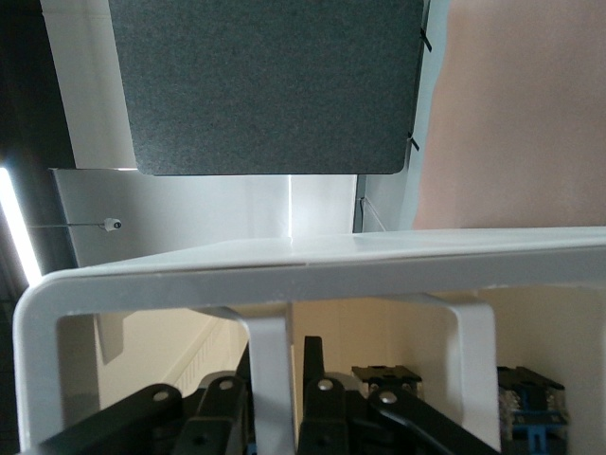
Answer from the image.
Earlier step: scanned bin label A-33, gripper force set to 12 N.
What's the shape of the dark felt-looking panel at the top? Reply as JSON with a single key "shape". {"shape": "rectangular with rounded corners"}
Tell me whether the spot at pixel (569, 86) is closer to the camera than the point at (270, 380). No
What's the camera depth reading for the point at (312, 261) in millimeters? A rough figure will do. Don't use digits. One hundred eight millimetres
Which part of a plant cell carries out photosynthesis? The chloroplast
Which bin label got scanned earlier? The scanned bin label was A-33.
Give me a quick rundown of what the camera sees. A white frame with rounded corners and openings fills the lower part of the view, with black gripper parts in front of it and some dark mechanical parts at the lower right. Above it are a dark grey felt-like panel, a pinkish-brown surface at the right and pale wall or ceiling areas. A bright light strip shows at the left edge.
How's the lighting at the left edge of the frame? A bright, overexposed light strip stands out against a dark area there.
